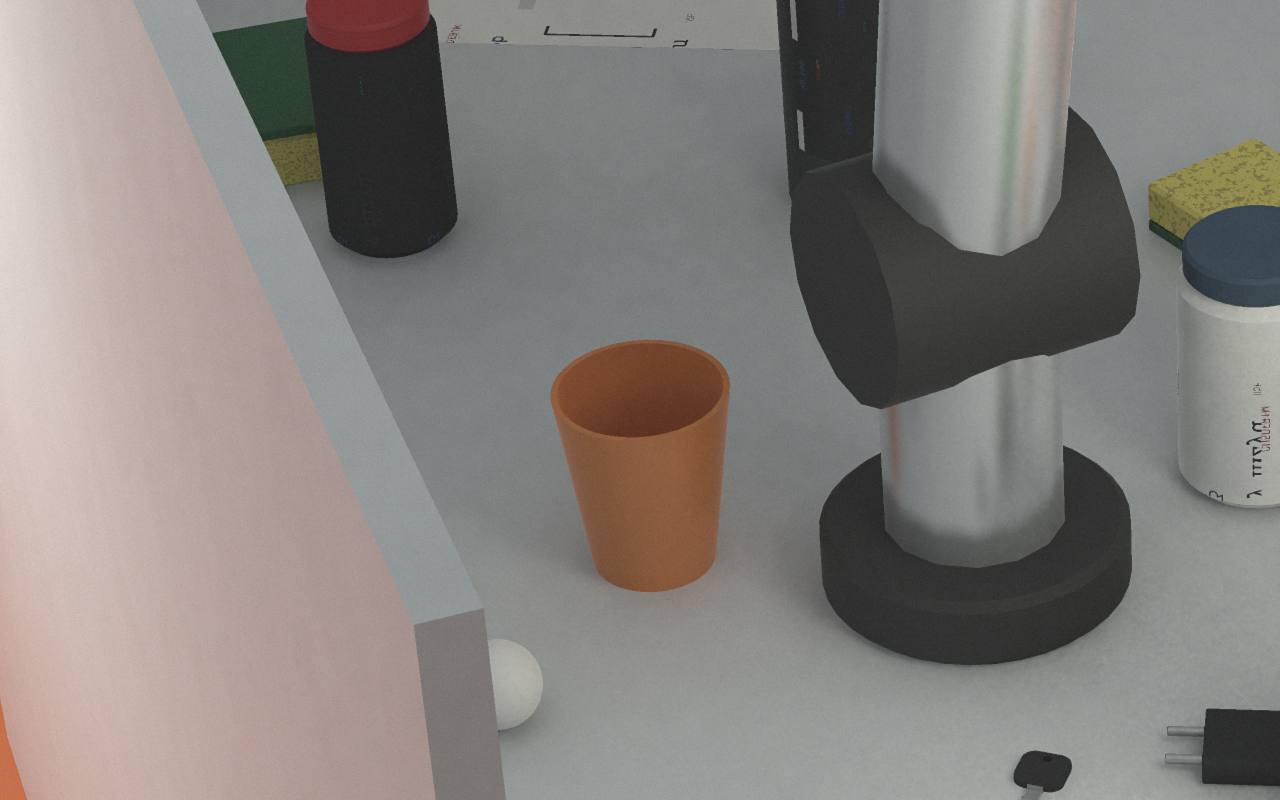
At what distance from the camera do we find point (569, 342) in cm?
232.9

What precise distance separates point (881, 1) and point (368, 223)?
0.509m

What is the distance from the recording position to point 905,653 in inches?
82.42

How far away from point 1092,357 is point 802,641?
10.18 inches

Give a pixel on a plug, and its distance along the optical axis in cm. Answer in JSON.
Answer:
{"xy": [1235, 747], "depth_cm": 200.7}

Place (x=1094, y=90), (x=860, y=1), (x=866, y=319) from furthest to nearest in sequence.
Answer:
(x=1094, y=90) > (x=860, y=1) > (x=866, y=319)

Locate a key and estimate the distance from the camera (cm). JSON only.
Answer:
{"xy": [1041, 773], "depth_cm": 201.9}

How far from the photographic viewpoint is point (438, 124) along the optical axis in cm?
237.7

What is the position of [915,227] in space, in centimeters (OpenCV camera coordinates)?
(11.6, -7.3, 198.8)

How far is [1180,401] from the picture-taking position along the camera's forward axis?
2.167 meters

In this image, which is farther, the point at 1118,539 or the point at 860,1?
the point at 860,1

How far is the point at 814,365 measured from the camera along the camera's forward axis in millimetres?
2296

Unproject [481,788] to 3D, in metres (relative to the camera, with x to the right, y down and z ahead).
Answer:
(-0.045, 0.109, 1.329)

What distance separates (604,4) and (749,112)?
0.485ft

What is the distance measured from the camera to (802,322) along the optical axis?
91.68 inches

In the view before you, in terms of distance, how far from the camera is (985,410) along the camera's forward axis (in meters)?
2.045

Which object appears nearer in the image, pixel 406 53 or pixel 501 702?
pixel 501 702

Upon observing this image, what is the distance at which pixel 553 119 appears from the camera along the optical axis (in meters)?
2.508

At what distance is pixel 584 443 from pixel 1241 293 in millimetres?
300
